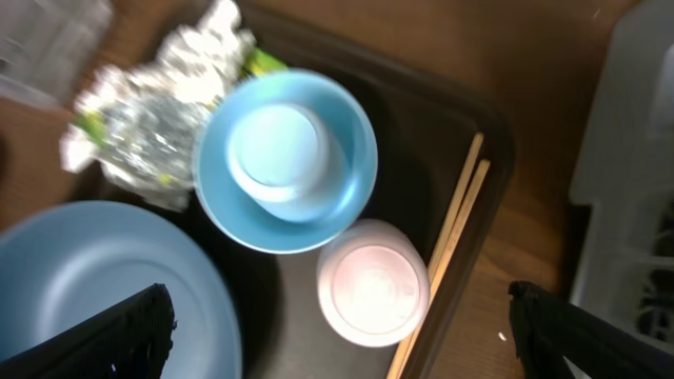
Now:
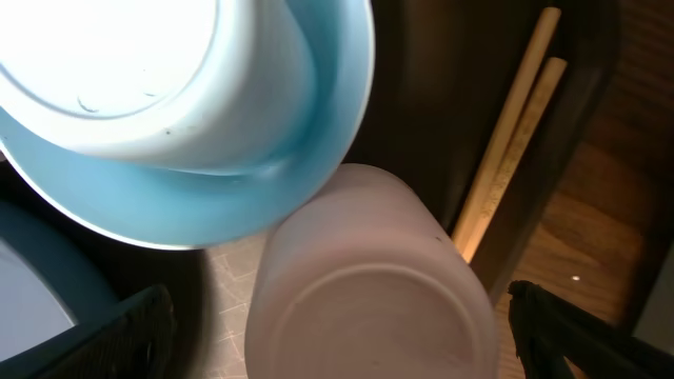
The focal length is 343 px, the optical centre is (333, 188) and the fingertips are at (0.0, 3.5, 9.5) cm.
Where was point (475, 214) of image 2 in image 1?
[442, 249]
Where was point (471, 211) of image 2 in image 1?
[439, 248]
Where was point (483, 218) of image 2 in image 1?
[447, 251]
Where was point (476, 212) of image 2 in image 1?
[442, 248]
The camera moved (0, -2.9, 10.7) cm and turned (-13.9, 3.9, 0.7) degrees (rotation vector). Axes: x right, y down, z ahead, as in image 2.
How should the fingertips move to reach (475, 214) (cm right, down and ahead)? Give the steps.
Match in image 1: (442, 249)
Lens distortion: small
Corrected for the turn = (442, 249) rotated by (13.9, -3.9, -0.7) degrees = (416, 164)
Disparity in x = 416 - 475 = -59 px
Pixels from centre = 416 - 333 = 83 px
Depth = (focal length * move right - pixels from centre * move ahead) / disparity = (343 * 0 - 83 * 10.7) / (-59) = (0 - 888.1) / (-59) = -888.1 / (-59) = 15.1 cm
Right of the camera = (x - centre x) * depth / focal length = (475 - 333) * 15.1 / 343 = 6.3 cm
Down from the camera = (y - centre y) * depth / focal length = (214 - 188) * 15.1 / 343 = 1.1 cm
Offset = (right, down, depth) - fingertips = (6.3, 1.1, 15.1) - (0.0, 3.5, 9.5) = (6.3, -2.4, 5.6) cm
Would closing now pinch that exact spot? no
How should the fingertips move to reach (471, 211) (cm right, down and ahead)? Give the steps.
Match in image 1: (439, 248)
Lens distortion: small
Corrected for the turn = (439, 248) rotated by (13.9, -3.9, -0.7) degrees = (413, 163)
Disparity in x = 413 - 471 = -58 px
Pixels from centre = 413 - 333 = 80 px
Depth = (focal length * move right - pixels from centre * move ahead) / disparity = (343 * 0 - 80 * 10.7) / (-58) = (0 - 856) / (-58) = -856 / (-58) = 14.8 cm
Right of the camera = (x - centre x) * depth / focal length = (471 - 333) * 14.8 / 343 = 6.0 cm
Down from the camera = (y - centre y) * depth / focal length = (211 - 188) * 14.8 / 343 = 1.0 cm
Offset = (right, down, depth) - fingertips = (6.0, 1.0, 14.8) - (0.0, 3.5, 9.5) = (6.0, -2.5, 5.3) cm
Would closing now pinch that exact spot? no
